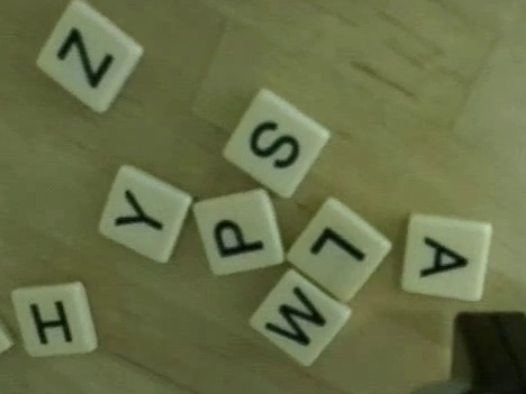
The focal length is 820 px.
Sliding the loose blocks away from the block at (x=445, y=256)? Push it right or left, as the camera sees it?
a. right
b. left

b. left

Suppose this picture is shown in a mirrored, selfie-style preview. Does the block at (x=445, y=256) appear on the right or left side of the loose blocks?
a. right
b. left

b. left

